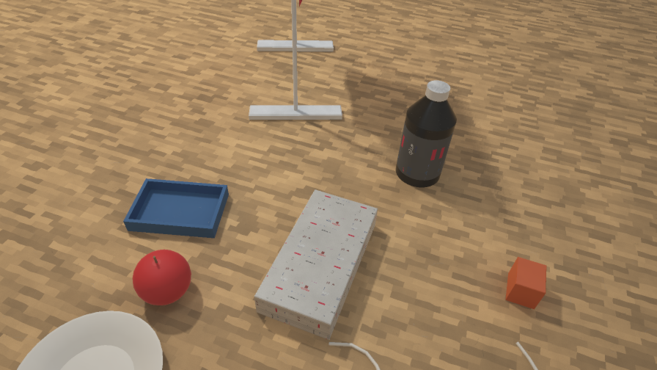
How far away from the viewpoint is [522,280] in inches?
20.03

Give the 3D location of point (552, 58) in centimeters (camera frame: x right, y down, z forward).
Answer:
(48.3, -27.3, 95.5)

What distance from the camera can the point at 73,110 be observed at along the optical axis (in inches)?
30.05

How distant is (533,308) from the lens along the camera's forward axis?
0.52 meters

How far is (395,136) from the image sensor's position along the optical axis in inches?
29.38

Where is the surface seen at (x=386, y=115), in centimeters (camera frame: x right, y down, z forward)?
(10.2, -12.3, 78.6)

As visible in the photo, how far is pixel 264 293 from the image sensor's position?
0.49 m

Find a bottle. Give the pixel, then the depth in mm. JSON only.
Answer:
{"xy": [426, 137], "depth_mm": 596}

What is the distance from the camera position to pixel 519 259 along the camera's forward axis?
1.739ft

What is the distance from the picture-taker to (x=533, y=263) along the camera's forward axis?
527 millimetres

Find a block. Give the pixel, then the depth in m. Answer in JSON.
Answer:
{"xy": [526, 283], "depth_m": 0.507}

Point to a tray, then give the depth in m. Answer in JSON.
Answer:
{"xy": [177, 208], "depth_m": 0.611}

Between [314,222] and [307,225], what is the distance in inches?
0.43

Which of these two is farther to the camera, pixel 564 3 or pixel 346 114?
pixel 564 3

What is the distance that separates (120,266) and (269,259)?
18.2 cm

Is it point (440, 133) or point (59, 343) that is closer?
point (59, 343)

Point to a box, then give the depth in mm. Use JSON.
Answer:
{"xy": [317, 264], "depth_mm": 515}

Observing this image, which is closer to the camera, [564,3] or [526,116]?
[526,116]

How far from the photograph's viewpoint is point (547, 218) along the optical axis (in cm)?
62.8

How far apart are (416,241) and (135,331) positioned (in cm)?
35.3

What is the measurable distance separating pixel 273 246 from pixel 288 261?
65 millimetres
